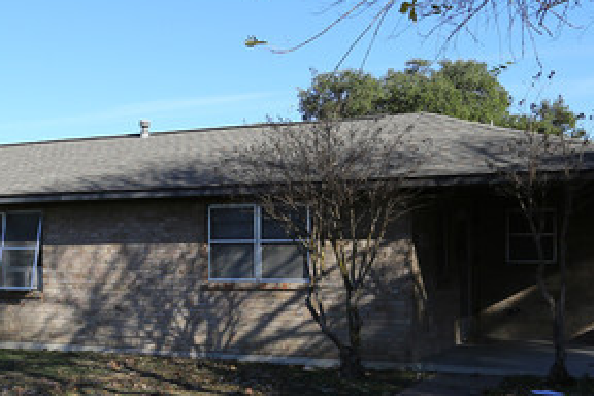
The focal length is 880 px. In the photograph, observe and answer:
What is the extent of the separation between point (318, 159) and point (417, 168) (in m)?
1.69

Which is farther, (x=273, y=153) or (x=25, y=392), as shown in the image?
(x=273, y=153)

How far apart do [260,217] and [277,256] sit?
2.32 feet

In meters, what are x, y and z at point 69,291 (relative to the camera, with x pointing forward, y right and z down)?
(15.96, -4.25, 1.75)

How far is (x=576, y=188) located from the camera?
1326 cm

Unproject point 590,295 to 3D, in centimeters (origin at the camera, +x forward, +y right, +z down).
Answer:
(1724, 544, 186)

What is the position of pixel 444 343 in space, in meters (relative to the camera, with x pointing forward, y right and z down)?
(16.04, 2.59, 2.61)

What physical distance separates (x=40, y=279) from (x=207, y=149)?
4.17m

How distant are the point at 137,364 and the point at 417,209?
16.9ft

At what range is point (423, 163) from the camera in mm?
13959

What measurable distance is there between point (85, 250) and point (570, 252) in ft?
30.0

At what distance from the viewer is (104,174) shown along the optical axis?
16563 millimetres

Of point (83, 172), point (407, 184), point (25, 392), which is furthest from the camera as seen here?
point (83, 172)

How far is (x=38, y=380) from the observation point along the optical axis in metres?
12.4

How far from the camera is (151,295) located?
50.4 feet

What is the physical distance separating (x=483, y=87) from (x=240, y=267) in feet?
101

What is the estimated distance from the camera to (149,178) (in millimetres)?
15681

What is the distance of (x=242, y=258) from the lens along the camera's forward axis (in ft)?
48.7

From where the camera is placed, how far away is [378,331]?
45.6 feet

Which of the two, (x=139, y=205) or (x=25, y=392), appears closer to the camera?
(x=25, y=392)

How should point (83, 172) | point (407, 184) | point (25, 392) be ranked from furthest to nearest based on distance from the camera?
point (83, 172)
point (407, 184)
point (25, 392)

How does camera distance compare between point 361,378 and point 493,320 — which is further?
point 493,320

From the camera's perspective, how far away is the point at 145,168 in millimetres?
16657
